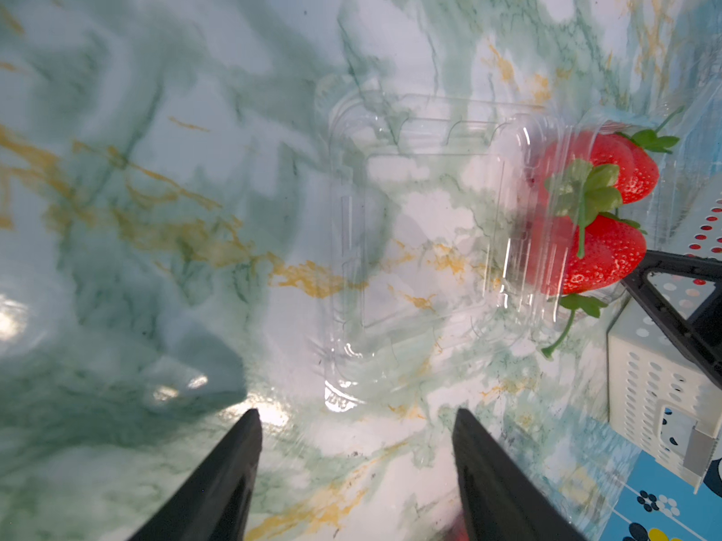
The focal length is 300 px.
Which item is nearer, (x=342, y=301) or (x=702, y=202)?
(x=342, y=301)

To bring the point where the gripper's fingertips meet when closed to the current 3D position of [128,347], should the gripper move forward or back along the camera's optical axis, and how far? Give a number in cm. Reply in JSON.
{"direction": "back", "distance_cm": 1.7}

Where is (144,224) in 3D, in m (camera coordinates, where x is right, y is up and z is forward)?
(-0.055, 0.011, 0.075)

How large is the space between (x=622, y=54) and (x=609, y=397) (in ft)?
1.15

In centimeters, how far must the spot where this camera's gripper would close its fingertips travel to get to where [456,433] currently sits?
3.2

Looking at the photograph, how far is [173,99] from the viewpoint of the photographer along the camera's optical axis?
0.07 m

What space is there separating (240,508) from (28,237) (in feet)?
0.27

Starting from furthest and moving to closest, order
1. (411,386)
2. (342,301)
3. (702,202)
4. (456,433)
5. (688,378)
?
(702,202)
(688,378)
(411,386)
(342,301)
(456,433)

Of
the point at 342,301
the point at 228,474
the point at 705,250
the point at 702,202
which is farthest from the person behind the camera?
the point at 702,202

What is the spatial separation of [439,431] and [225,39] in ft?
0.65

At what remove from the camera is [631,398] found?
34.0 cm

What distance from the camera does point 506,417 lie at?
9.09 inches

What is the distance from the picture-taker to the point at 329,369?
123 millimetres

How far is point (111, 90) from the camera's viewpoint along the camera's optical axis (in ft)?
0.21

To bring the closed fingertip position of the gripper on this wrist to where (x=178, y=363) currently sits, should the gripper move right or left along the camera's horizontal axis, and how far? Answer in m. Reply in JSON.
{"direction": "left", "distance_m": 0.051}

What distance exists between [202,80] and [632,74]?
265 millimetres

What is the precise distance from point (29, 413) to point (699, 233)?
1.706 feet

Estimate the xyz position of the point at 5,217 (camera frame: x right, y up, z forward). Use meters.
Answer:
(-0.075, 0.011, 0.061)

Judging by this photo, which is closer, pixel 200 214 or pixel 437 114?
pixel 200 214

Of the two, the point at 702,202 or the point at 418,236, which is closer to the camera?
the point at 418,236

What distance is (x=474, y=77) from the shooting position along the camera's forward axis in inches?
4.87

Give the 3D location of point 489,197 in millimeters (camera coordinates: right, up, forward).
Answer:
(63, 34, 150)

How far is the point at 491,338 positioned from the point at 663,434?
0.30 m

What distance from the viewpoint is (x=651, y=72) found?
0.706 ft

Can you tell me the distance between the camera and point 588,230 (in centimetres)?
16.1

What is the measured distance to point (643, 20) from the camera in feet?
0.62

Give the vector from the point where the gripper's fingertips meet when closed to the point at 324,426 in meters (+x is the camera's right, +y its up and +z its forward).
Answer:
(-0.012, -0.015, 0.032)
